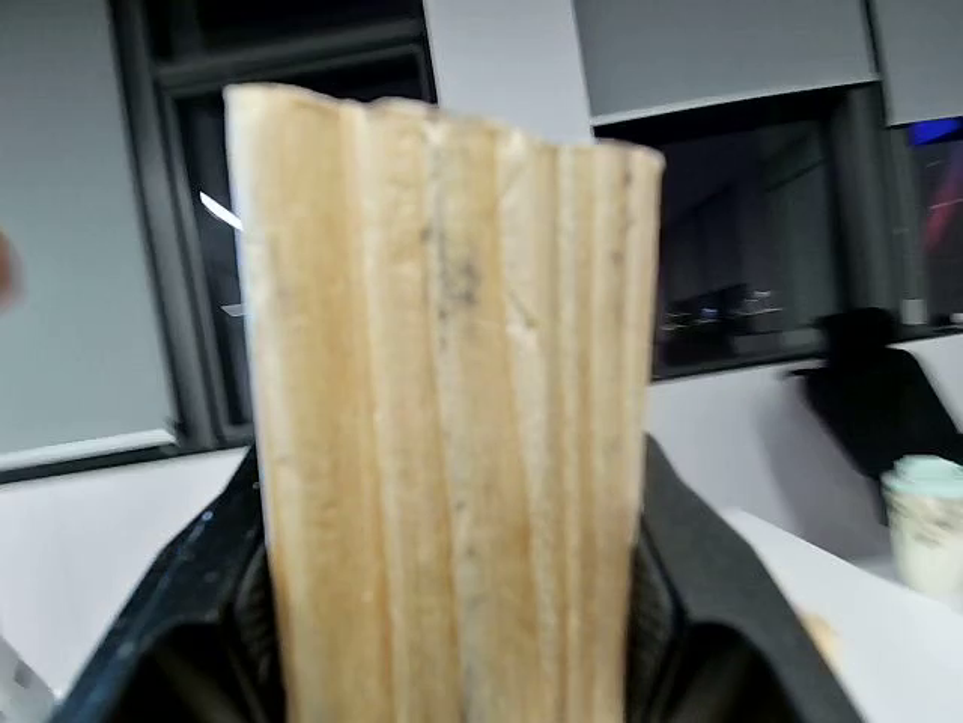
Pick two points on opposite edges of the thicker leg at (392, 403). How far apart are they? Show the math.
Real size ≈ 5.1 cm
Endpoints: (255, 403), (643, 403)
Size in pixels = 643 - 255 = 388 px
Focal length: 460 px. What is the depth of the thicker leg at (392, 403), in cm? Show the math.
Depth = focal length · real size / size in pixels = 460 · 5.1 / 388 = 6.0 cm
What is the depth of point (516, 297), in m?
0.060
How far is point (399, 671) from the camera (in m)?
0.061
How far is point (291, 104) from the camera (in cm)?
5.4
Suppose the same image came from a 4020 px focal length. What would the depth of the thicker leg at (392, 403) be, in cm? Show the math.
Depth = focal length · real size / size in pixels = 4020 · 5.1 / 388 = 52.8 cm
